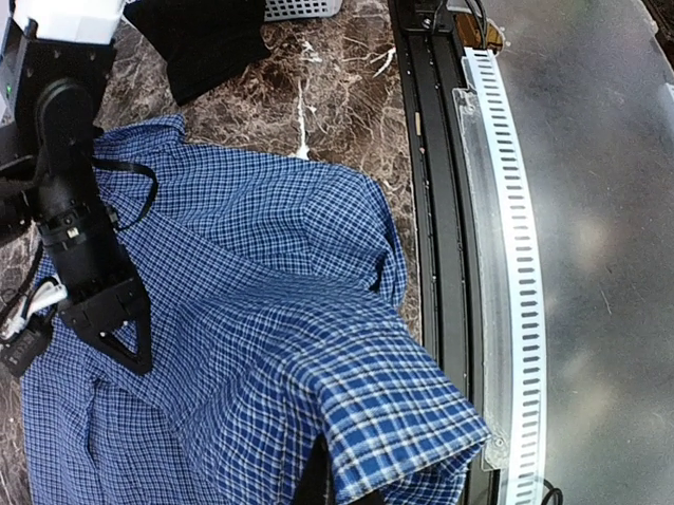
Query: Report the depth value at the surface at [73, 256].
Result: 20 centimetres.
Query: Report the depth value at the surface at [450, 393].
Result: 10 centimetres.
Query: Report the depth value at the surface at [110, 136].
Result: 37 centimetres.
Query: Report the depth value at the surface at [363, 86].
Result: 39 centimetres.
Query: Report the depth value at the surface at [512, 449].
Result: 29 centimetres.
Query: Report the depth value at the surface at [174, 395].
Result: 27 centimetres.
